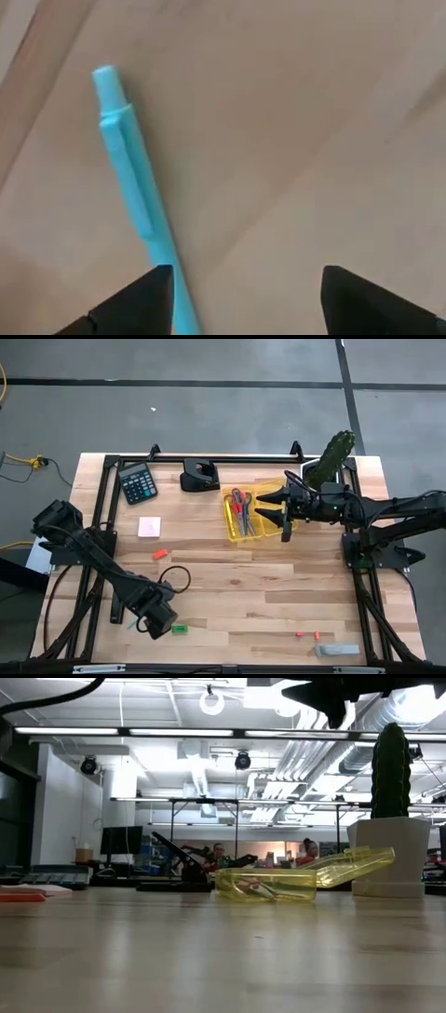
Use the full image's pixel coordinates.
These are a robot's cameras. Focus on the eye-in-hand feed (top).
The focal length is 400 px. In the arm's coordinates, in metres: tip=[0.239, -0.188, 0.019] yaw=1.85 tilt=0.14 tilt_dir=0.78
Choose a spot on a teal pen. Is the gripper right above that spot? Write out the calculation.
Teal pen: at (145, 206)
Going straight down, the gripper lands at: (240, 223)
Error right in the image ≈ -0.032 m
Error up in the image ≈ 0.012 m
Image right, in the arm's axes = (cos(yaw), sin(yaw)) = (cos(1.85), sin(1.85)) = (-0.276, 0.961)
Image up, in the arm's axes = (-sin(yaw), cos(yaw)) = (-0.961, -0.276)
Move = error right × image right + error up × image up = -0.032 × (-0.276, 0.961) + 0.012 × (-0.961, -0.276) = (-0.003, -0.034) m
Goal = tip + move = (0.239, -0.188) + (-0.003, -0.034) = (0.236, -0.222) m
Distance to move = √((-0.003)² + (-0.034)²) = 0.034 m
Lined up (within 0.02 m)? 0.034 ≥ 0.02, so no
